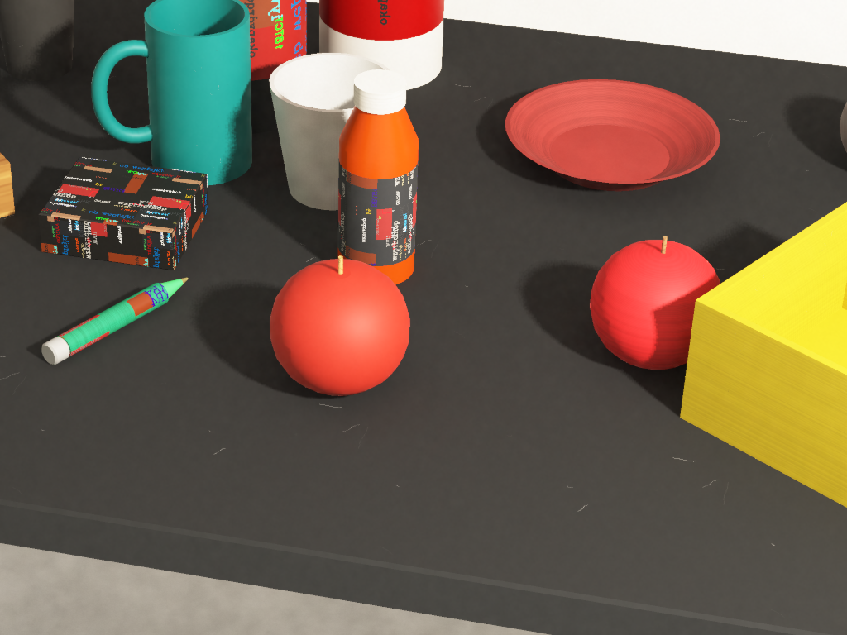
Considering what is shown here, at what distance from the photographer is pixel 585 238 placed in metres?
1.232

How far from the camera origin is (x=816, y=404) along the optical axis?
1.009 meters

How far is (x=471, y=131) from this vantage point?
1341mm

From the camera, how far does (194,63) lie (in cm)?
122.0

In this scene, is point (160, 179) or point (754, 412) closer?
point (754, 412)

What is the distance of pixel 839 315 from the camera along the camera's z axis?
1165mm

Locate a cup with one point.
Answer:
[315,126]

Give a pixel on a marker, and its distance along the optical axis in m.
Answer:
(109,321), 1.121 m

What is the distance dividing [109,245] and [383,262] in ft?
0.543

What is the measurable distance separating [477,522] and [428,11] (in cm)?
48.0

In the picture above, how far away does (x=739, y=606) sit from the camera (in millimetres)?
958

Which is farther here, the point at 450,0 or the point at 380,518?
the point at 450,0

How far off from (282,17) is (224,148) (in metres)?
0.100

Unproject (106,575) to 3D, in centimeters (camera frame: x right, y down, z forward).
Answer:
(-29.8, 24.2, 186.0)

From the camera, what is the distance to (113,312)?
1125 mm

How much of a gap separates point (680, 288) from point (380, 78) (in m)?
0.211

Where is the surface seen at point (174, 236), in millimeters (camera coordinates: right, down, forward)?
(-148, -48, 1175)

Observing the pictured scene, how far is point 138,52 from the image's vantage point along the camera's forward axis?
1.233 meters
